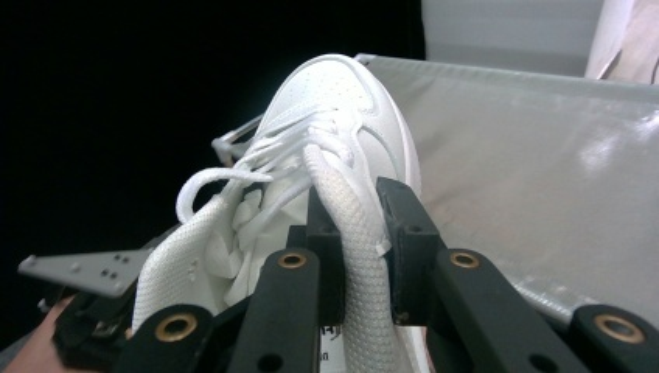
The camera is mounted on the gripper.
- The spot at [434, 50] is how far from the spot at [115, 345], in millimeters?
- 1860 millimeters
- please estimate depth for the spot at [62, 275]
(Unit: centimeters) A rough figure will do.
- 26 centimeters
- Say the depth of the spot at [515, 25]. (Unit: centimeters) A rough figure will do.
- 144 centimeters
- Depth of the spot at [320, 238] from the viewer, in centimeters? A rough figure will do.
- 8 centimeters
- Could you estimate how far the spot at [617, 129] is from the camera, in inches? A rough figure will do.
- 11 inches
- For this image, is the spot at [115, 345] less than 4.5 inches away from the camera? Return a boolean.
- false
